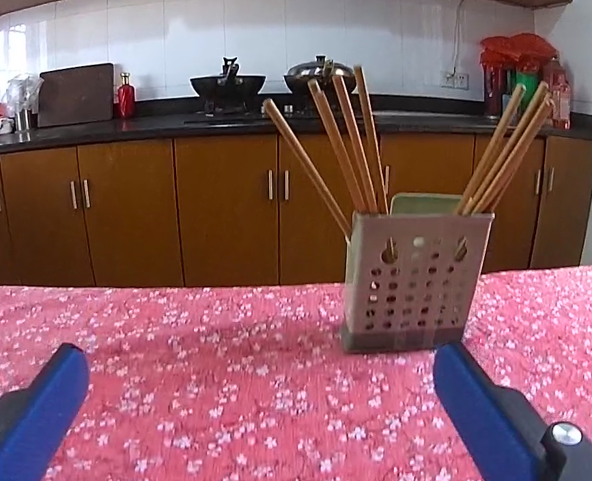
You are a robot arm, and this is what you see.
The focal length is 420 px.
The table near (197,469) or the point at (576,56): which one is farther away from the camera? Probably the point at (576,56).
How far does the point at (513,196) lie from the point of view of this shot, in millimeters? 1674 millimeters or so.
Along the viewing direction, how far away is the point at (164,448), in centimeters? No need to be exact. It's 27 centimeters away.
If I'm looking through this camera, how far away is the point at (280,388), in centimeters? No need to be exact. About 35 centimeters.
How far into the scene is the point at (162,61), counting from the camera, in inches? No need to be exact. About 74 inches.
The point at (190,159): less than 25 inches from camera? No
